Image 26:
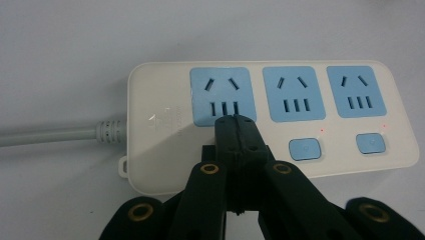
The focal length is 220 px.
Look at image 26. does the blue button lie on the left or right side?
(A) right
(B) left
A
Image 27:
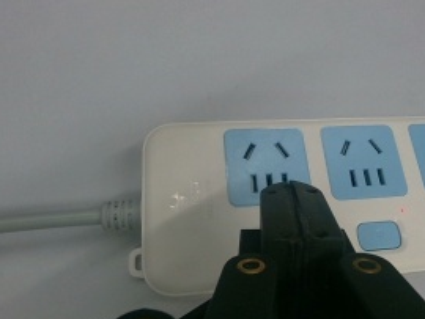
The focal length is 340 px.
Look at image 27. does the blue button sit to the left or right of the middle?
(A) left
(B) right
B
